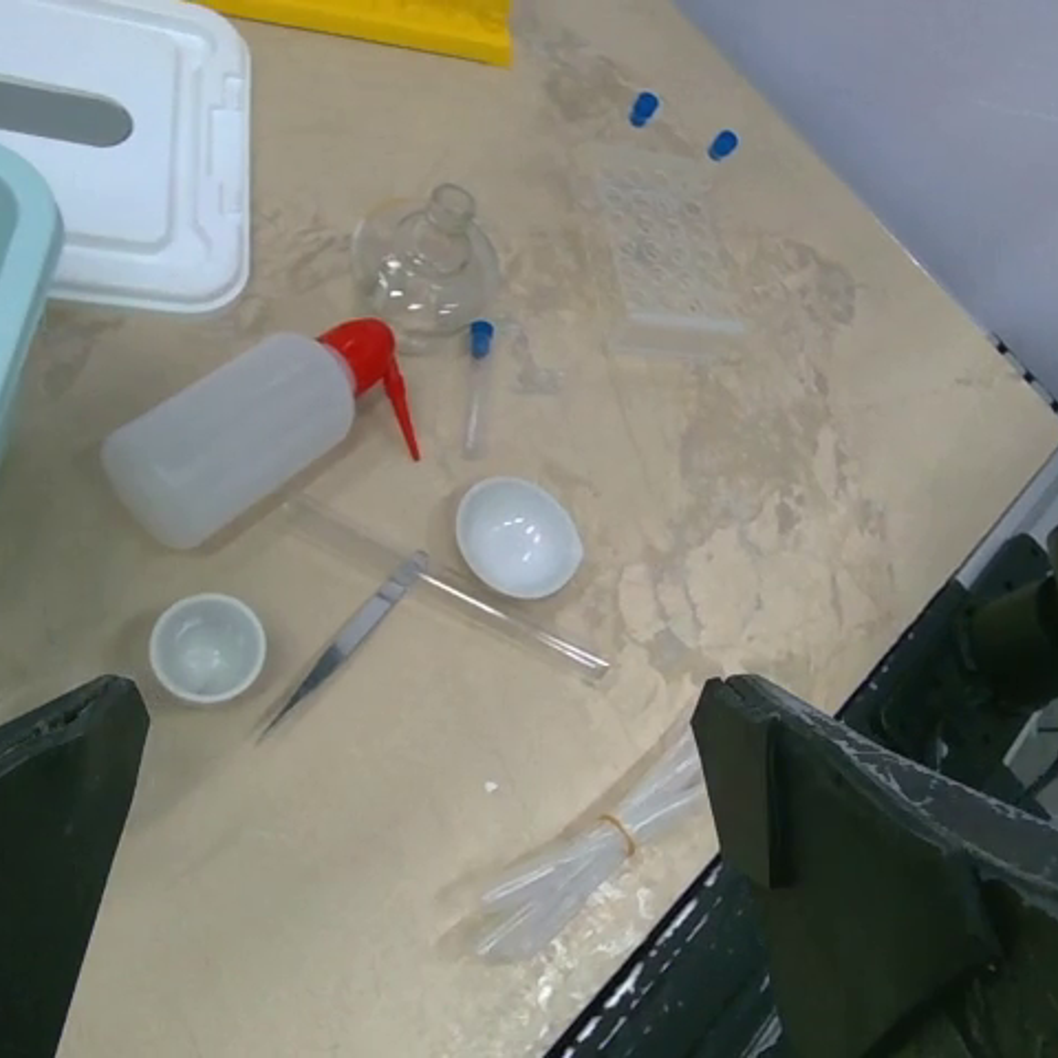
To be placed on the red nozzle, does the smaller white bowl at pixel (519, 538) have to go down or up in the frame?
up
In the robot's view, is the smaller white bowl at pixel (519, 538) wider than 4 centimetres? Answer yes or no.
yes
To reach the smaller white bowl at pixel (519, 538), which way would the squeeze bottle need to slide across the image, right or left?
right
